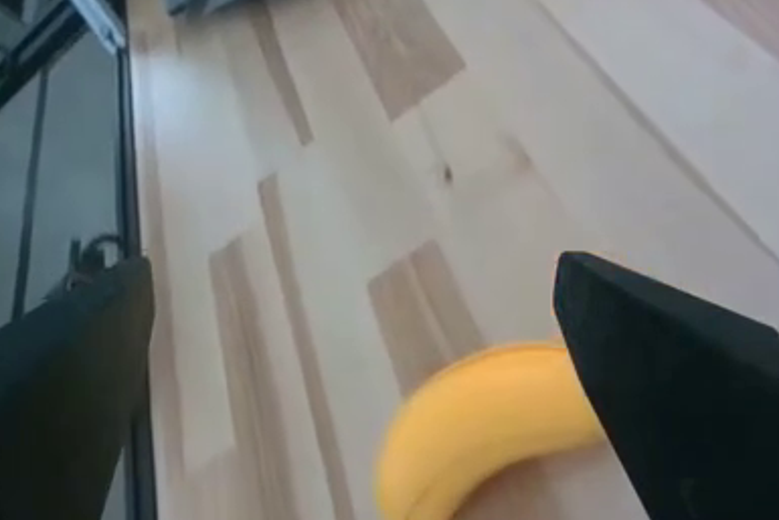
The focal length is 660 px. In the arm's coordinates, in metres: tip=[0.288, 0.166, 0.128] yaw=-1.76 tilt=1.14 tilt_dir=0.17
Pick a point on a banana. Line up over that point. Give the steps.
Banana: pixel (494, 417)
Spot straight below the gripper: (620, 455)
Error right in the picture ≈ -0.027 m
Error up in the picture ≈ 0.010 m
Picture right, in the arm's axes = (cos(yaw), sin(yaw)) = (cos(-1.76), sin(-1.76)) = (-0.188, -0.982)
Picture up, in the arm's axes = (-sin(yaw), cos(yaw)) = (0.982, -0.188)
Move = error right × picture right + error up × picture up = -0.027 × (-0.188, -0.982) + 0.010 × (0.982, -0.188) = (0.015, 0.025) m
Target = tip + move = (0.288, 0.166) + (0.015, 0.025) = (0.303, 0.191) m
Length of the move = √(0.015² + 0.025²) = 0.029 m
Lined up before the move (within 0.02 m)? 0.029 ≥ 0.02, so no
